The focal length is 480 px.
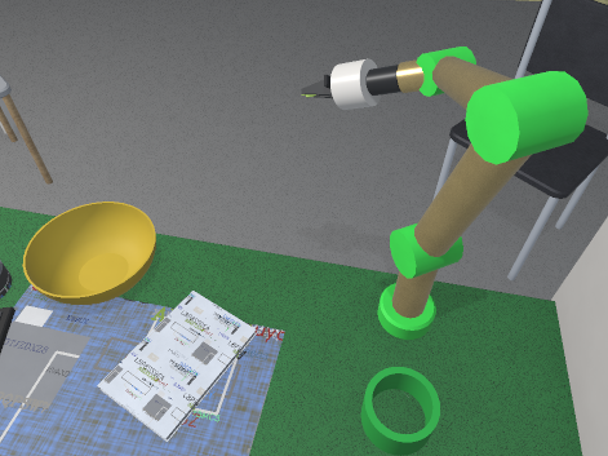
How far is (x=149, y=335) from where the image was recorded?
0.705 m

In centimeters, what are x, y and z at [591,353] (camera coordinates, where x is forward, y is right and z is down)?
(61.8, 37.7, 16.4)

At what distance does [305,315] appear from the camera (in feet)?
2.430

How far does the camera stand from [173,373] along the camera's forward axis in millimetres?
667

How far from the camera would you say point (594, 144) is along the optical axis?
1.581m

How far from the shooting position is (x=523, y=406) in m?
0.648

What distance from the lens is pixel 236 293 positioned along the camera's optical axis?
76.7cm

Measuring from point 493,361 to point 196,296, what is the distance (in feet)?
1.478

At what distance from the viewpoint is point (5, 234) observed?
0.845m

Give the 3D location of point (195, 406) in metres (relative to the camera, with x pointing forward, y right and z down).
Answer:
(0.649, -0.142, 0.233)

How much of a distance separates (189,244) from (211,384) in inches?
10.27

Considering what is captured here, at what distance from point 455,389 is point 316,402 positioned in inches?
7.55

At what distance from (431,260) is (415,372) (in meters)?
0.156

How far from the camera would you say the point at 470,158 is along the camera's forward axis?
435mm

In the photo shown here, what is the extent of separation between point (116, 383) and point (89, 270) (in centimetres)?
21.2

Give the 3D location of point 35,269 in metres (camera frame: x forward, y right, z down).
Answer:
(0.740, -0.399, 0.060)

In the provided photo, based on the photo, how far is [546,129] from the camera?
0.362 meters
